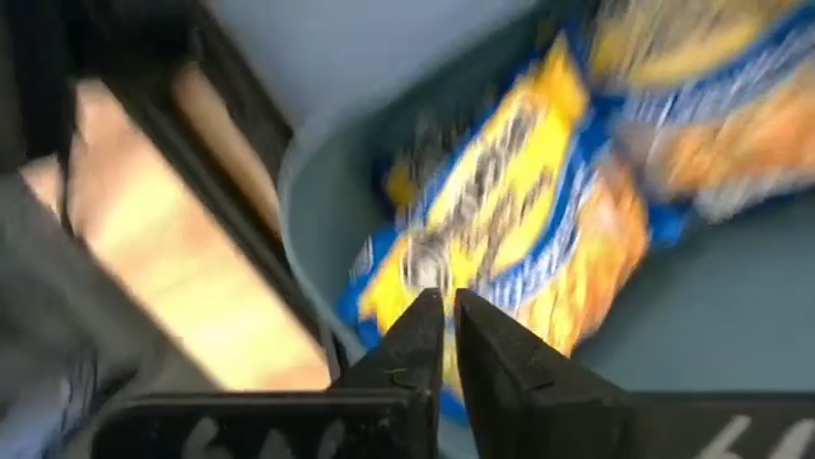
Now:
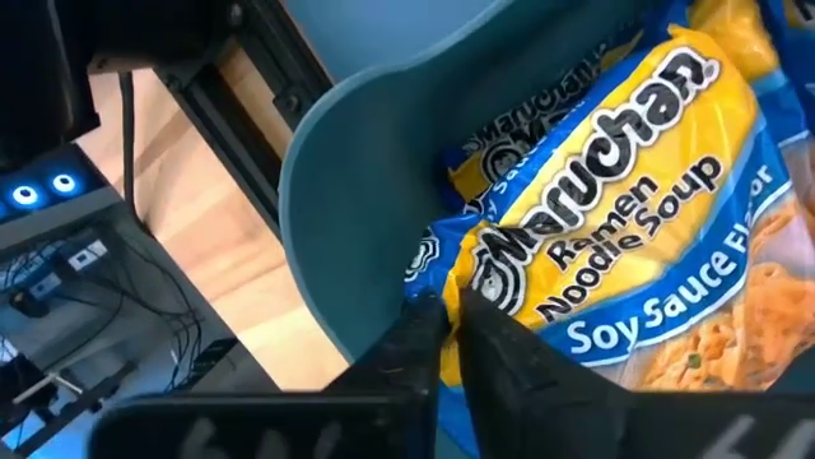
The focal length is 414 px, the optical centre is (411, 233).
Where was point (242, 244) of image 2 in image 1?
[187, 246]
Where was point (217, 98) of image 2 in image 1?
[172, 113]
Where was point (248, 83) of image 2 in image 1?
[201, 99]
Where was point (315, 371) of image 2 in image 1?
[259, 361]
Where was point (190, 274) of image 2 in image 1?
[130, 279]
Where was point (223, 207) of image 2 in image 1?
[169, 211]
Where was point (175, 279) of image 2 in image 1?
[64, 302]
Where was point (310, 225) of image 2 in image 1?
[295, 212]
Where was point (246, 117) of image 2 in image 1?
[199, 130]
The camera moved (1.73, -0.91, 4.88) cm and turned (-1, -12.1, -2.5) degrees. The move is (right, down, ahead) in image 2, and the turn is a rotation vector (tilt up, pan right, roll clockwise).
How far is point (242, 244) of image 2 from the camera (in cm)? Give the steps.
In image 1: (187, 246)
Lens distortion: small
Without the rotation = (187, 246) rotated by (1, 12.1, 2.5) degrees = (290, 231)
Disparity in x = 290 - 242 = 48 px
Pixels from centre = 290 - 411 = -121 px
Depth = (focal length × move right - pixels from centre × move ahead) / disparity = (414 × 1.73 - (-121) × 4.88) / 48 = (716.22 - (-590.48)) / 48 = 1306.7 / 48 = 27.2 cm
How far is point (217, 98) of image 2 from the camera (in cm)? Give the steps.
In image 1: (172, 113)
Lens distortion: small
Without the rotation = (172, 113) rotated by (1, 12.1, 2.5) degrees = (281, 109)
Disparity in x = 281 - 217 = 64 px
Pixels from centre = 281 - 411 = -130 px
Depth = (focal length × move right - pixels from centre × move ahead) / disparity = (414 × 1.73 - (-130) × 4.88) / 64 = (716.22 - (-634.4)) / 64 = 1350.62 / 64 = 21.1 cm
